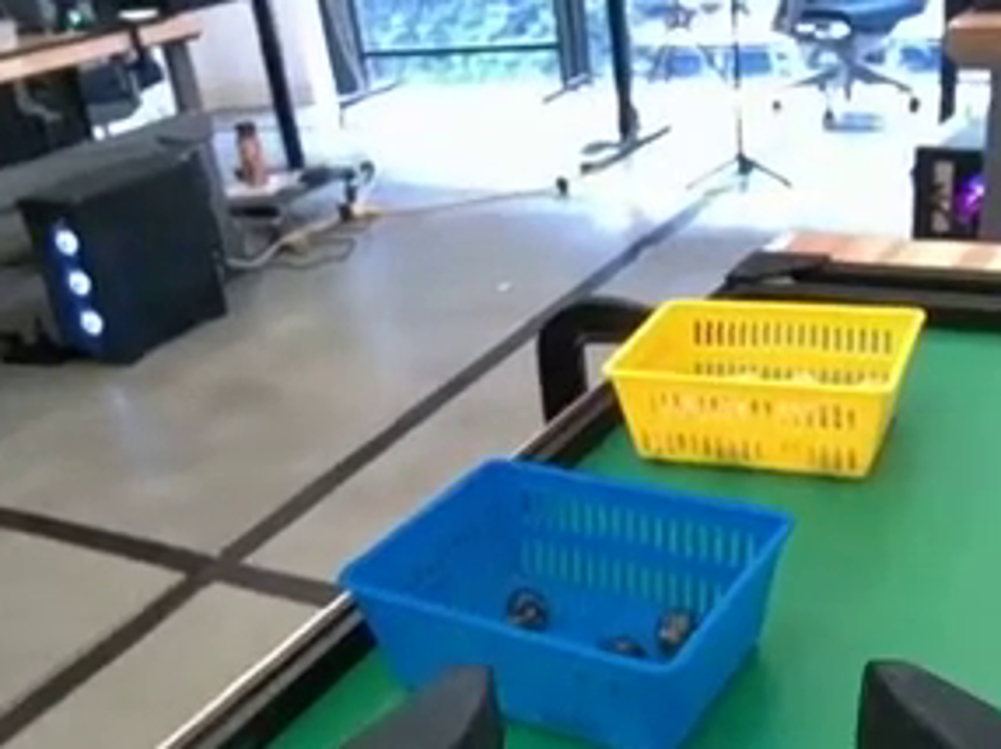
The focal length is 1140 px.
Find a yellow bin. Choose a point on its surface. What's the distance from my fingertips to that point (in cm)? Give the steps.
Where the fingertips would meet: pixel (680, 720), depth: about 11.0 cm
Yellow bin: pixel (778, 407), depth: about 60.0 cm
Forward = object depth - fingertip depth = 60.0 - 11.0 = 49.0 cm
Right of the fingertips: about 9.7 cm
Down from the fingertips: about -8.0 cm
Total distance = sqrt(forward^2 + right^2 + down^2) = sqrt(49.0^2 + 9.7^2 + (-8.0)^2) = 50.6 cm
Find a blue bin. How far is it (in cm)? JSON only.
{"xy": [628, 551], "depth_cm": 52.8}
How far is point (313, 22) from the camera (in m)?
4.705
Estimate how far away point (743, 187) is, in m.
3.640
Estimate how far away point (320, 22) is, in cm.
471.7
